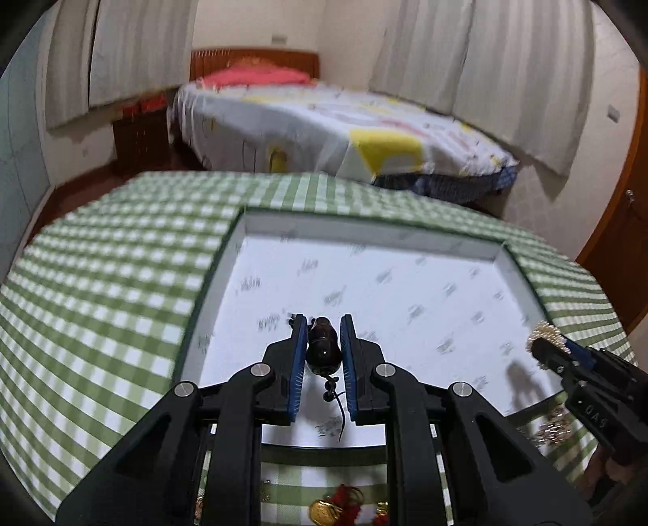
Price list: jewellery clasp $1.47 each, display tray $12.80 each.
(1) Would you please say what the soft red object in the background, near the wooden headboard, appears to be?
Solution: A red pillow
(2) Is the point at (258,94) more in the foreground than the point at (294,384)?
Solution: no
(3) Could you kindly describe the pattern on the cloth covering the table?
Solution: Green and white checks
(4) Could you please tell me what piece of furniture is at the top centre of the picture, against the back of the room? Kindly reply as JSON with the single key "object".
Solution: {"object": "bed"}
(5) How far is the bed @ (340,133) from me, looking through this camera in cm? Roughly is fine. Number only.
Solution: 42
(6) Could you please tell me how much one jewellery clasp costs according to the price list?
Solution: One jewellery clasp costs $1.47.
